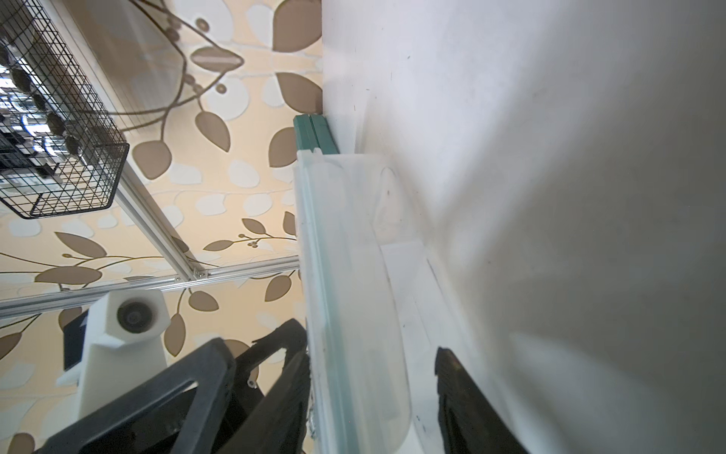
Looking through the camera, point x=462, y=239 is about 0.114 m away.
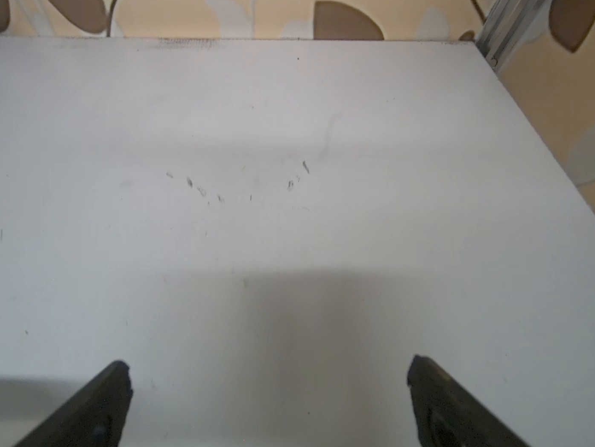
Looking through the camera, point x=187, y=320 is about 0.177 m away.
